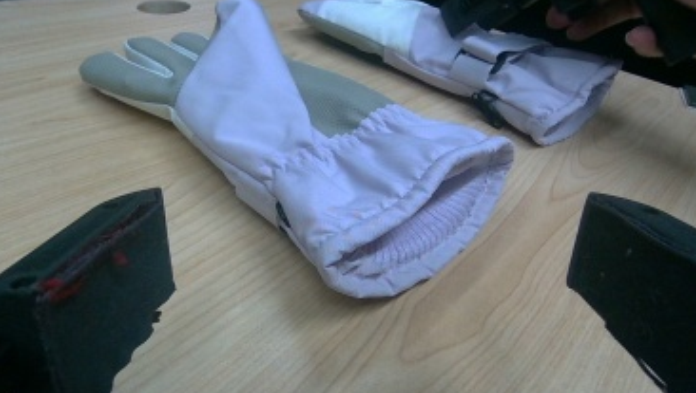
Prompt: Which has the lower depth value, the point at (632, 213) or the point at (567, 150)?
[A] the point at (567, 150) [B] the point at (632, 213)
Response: B

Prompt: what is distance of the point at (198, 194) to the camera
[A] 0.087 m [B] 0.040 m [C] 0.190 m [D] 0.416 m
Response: C

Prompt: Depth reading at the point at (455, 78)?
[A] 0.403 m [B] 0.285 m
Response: B

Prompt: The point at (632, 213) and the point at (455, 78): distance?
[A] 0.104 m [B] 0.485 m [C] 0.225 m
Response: C

